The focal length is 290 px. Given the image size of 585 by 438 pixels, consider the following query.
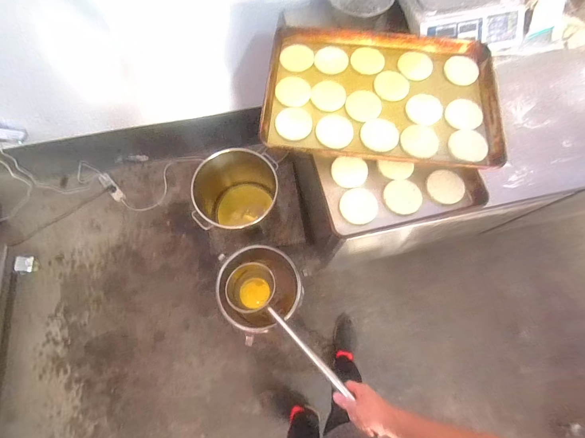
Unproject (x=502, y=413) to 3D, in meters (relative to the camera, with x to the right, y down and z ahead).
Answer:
(0.960, 0.889, 1.310)

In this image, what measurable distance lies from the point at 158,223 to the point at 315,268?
34.46 inches

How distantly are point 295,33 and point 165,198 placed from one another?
113.0 centimetres

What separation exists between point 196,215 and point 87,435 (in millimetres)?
1075

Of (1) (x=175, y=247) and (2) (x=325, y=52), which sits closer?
(2) (x=325, y=52)

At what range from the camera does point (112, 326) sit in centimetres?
137.8

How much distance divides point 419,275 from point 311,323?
0.590 meters

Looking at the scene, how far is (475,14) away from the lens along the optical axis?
2.768ft

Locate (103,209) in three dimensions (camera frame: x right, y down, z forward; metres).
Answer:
(-1.020, -0.050, 1.544)

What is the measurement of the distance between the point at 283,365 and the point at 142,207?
1103mm

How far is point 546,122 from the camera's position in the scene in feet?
2.619

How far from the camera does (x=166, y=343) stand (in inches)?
53.99

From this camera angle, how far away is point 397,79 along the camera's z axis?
2.641 ft

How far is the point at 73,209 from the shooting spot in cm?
159.9

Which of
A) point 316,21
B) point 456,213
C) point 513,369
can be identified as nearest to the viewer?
point 456,213

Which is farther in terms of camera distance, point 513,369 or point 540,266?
point 540,266

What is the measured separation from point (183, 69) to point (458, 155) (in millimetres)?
1288

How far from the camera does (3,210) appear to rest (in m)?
1.508

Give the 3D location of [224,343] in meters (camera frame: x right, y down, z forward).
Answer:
(-0.324, 0.591, 1.361)

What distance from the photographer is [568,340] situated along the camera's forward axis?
1.390 metres

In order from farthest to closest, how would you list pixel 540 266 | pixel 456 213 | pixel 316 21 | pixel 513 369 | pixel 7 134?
1. pixel 540 266
2. pixel 513 369
3. pixel 7 134
4. pixel 316 21
5. pixel 456 213

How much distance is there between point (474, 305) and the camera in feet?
4.670
